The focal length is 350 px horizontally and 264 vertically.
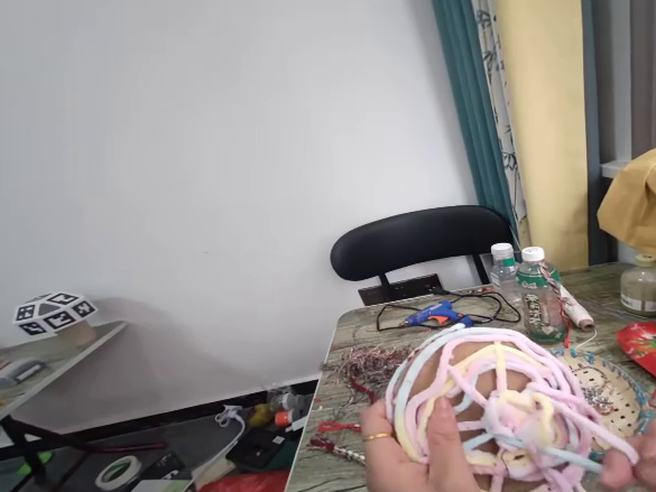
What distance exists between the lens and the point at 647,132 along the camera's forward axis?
0.473 m

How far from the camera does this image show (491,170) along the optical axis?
759 mm

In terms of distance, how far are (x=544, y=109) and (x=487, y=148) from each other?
0.648 ft

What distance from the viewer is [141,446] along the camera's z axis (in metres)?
1.490

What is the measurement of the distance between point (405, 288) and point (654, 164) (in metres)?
0.790

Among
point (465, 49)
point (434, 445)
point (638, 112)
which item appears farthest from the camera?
point (465, 49)

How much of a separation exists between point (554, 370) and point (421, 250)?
676 mm

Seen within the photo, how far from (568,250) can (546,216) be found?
14.5cm

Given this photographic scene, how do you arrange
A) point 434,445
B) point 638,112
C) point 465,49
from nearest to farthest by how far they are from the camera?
point 434,445, point 638,112, point 465,49

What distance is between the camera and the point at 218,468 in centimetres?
126.3

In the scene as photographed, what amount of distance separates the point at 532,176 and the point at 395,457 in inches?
25.28

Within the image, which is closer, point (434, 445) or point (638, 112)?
point (434, 445)

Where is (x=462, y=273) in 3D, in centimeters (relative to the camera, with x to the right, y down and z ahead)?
(44.3, 11.9, 108.6)

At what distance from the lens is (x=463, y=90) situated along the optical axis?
717mm

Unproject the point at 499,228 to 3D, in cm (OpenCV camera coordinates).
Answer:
(44.2, -6.2, 83.3)

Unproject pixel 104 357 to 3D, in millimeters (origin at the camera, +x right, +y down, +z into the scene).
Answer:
(-696, 486, 1408)

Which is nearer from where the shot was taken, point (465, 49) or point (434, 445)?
point (434, 445)

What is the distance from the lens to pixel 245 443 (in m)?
1.229

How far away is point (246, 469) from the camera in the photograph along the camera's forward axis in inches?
46.13

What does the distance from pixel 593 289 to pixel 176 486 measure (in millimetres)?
1485

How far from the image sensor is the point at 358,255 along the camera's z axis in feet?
2.942

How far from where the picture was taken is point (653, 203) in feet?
1.524
